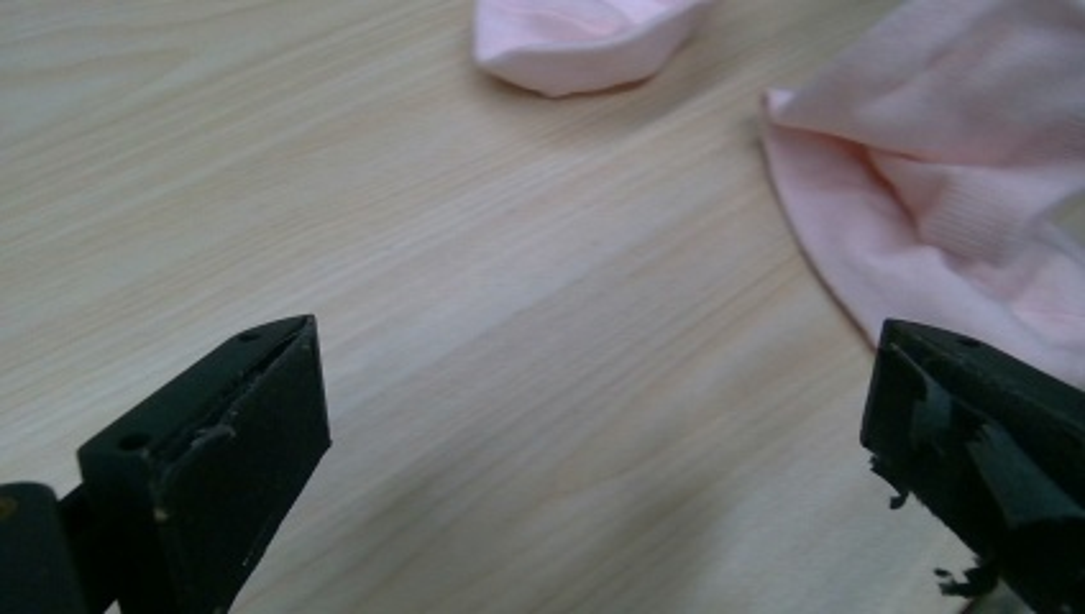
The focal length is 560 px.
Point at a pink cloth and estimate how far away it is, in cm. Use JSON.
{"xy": [564, 47], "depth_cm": 15.5}
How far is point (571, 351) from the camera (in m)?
0.135
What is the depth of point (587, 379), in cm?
13.1
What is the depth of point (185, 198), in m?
0.146
